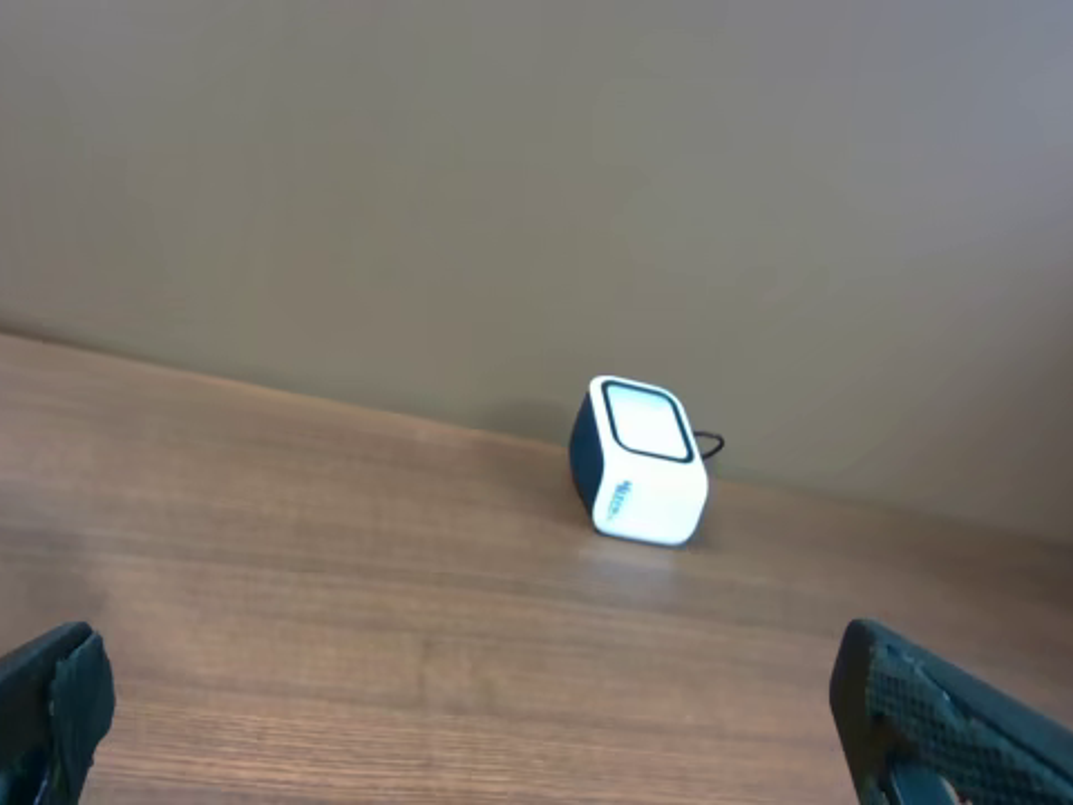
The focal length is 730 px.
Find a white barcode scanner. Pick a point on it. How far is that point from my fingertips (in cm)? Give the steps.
Where the fingertips would meet: pixel (464, 661), depth: about 9.5 cm
White barcode scanner: pixel (638, 466), depth: about 54.3 cm
Forward = object depth - fingertip depth = 54.3 - 9.5 = 44.8 cm
Right of the fingertips: about 12.5 cm
Down from the fingertips: about 1.2 cm
Total distance = sqrt(forward^2 + right^2 + down^2) = sqrt(44.8^2 + 12.5^2 + 1.2^2) = 46.5 cm
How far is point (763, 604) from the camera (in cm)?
53.1
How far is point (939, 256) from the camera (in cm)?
67.4
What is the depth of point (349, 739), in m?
0.33
